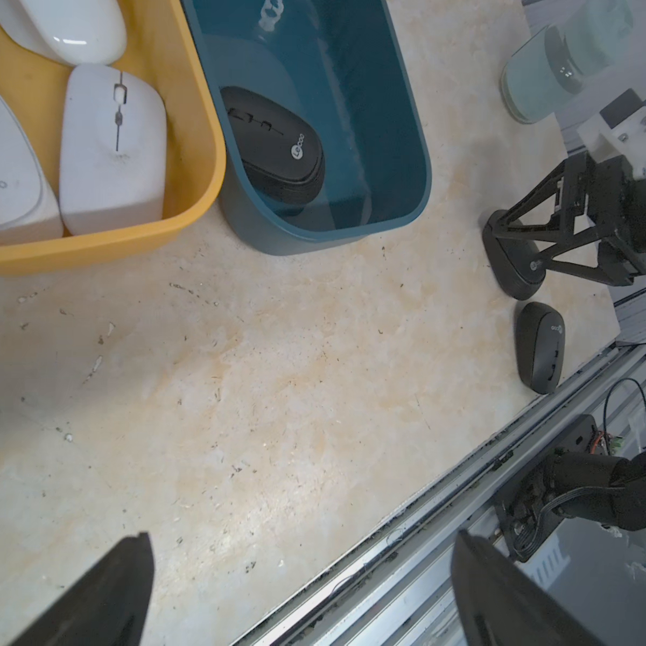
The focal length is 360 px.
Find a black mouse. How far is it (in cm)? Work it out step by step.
Pixel: (540, 321)
Edge pixels: (515, 348), (564, 348)
Apparent size = 564 − 515 = 49 px
Real size ≈ 5.7 cm
Distance from the camera = focal length × real size / apparent size = 360 × 5.7 / 49 = 41.9 cm
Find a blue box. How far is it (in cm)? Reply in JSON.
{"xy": [310, 52], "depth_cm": 31.9}
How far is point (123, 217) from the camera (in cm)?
21.7
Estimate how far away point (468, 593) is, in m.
0.083
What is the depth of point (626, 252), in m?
0.309
